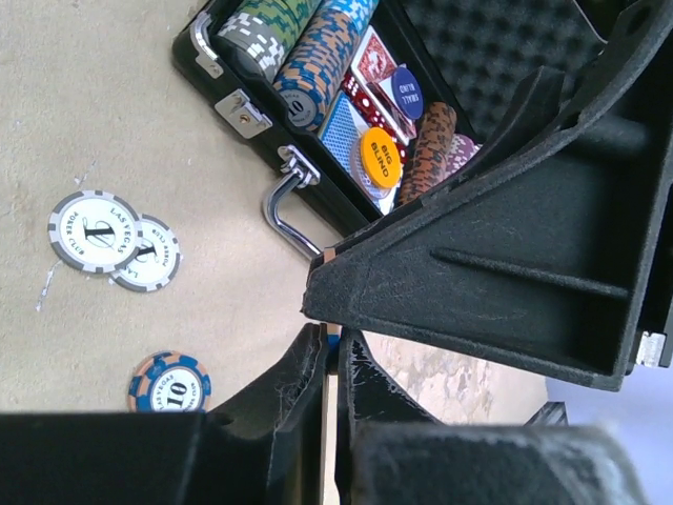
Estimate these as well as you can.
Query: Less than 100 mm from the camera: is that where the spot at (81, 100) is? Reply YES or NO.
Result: NO
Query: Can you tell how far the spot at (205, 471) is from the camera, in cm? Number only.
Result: 3.7
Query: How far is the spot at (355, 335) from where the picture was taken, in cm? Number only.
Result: 12.6
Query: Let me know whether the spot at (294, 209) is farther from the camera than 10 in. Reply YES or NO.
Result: YES
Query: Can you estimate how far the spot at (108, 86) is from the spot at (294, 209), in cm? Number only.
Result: 13.4
